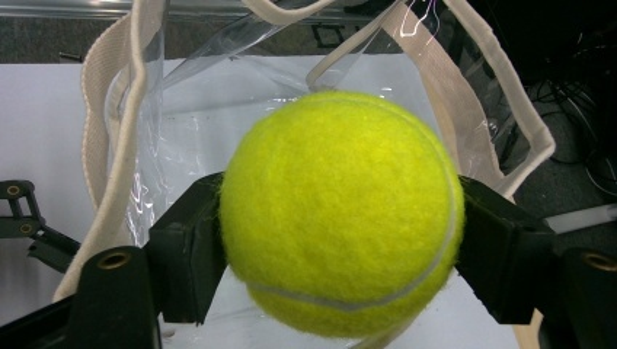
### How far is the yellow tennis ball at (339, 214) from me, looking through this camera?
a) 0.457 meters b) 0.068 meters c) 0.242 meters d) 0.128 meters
b

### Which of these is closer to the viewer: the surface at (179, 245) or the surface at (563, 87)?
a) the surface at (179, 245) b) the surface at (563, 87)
a

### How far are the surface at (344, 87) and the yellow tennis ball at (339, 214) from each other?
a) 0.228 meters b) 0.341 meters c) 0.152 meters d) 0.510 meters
b

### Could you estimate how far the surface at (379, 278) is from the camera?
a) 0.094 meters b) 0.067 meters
b

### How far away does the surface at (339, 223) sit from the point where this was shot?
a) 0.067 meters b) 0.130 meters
a

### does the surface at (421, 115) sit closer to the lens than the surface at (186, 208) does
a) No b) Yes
a

